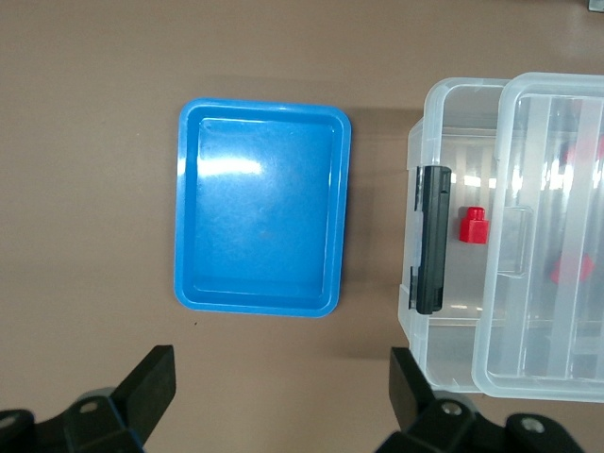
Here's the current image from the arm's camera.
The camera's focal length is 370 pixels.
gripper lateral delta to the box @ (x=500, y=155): Right 0.24 m
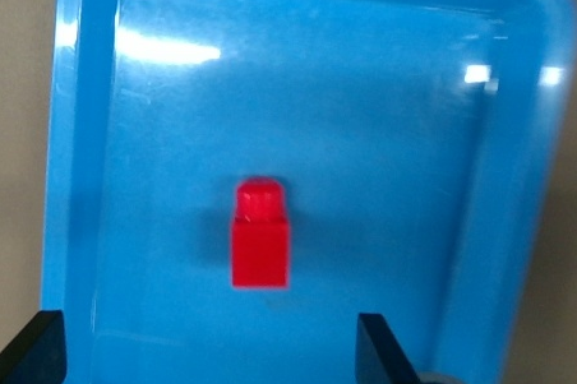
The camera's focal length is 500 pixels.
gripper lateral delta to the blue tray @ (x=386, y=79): Right 0.09 m
